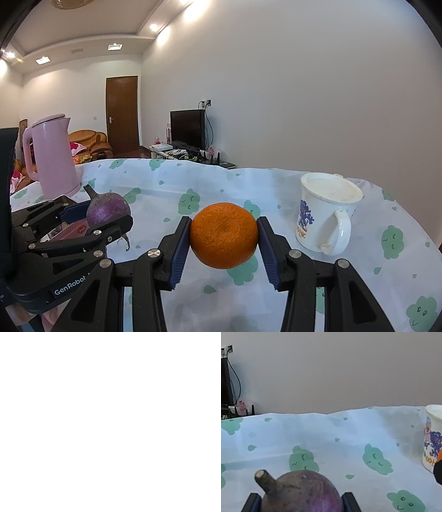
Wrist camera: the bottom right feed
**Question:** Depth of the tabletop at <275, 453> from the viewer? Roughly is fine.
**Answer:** Depth: 30 centimetres.

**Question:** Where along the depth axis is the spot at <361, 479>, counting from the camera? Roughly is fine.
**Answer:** The depth is 27 centimetres.

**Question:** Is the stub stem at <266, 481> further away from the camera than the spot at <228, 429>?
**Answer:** no

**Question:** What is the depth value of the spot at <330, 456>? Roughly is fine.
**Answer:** Maybe 31 centimetres.

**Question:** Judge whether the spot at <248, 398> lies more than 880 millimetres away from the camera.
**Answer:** yes

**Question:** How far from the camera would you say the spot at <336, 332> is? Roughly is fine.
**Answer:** Depth: 119 centimetres.

